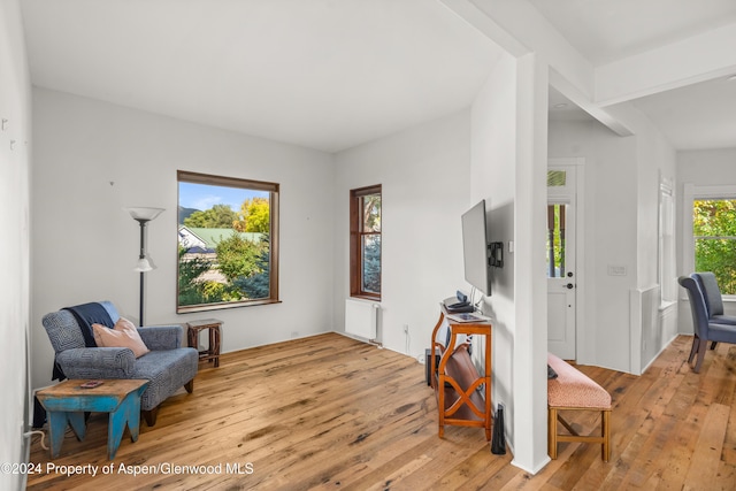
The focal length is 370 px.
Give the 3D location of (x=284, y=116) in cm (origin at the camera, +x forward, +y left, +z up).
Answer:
(393, 89, 137)

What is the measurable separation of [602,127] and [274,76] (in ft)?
10.7

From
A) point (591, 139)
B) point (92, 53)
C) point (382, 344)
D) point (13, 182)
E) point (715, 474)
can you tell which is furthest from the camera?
point (382, 344)

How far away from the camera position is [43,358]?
10.5 feet

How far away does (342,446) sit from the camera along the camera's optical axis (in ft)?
7.84

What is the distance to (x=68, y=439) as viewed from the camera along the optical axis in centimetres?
249

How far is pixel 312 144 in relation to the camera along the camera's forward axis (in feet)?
16.2

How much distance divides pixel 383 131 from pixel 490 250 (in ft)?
7.62

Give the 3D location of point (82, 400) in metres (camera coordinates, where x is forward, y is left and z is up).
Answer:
(2.26, 1.75, -0.95)

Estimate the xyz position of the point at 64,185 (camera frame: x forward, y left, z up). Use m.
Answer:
(3.32, 2.73, 0.54)

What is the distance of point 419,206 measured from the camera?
4168mm

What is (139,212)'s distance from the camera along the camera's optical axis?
11.0ft

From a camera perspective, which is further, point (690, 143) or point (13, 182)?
point (690, 143)

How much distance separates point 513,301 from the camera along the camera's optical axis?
2326mm

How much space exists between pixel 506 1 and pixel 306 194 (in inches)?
141

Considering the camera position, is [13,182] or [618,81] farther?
[618,81]

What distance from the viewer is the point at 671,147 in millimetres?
4852

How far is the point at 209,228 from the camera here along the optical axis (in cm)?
438

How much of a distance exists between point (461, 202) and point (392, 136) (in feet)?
4.53

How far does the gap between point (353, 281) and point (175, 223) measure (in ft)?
7.59

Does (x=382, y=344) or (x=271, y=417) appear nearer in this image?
(x=271, y=417)

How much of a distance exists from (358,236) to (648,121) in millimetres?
3531

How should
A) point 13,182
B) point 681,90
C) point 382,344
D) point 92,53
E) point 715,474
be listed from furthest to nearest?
1. point 382,344
2. point 681,90
3. point 92,53
4. point 715,474
5. point 13,182
